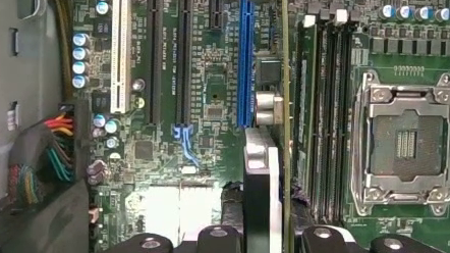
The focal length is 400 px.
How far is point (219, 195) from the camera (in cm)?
27.4
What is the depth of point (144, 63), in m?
0.269
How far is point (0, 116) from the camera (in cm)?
19.7
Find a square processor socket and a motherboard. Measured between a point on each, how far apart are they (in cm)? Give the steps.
Square processor socket: at (404, 145), depth ≈ 28.2 cm
Motherboard: at (389, 7), depth ≈ 27.2 cm
Offset in the image plane ≈ 9.6 cm
Depth offset = 28.2 − 27.2 = 1.0 cm
Total distance = √(offset in the image plane² + depth offset²) = √(9.6² + 1.0²) = 9.7 cm
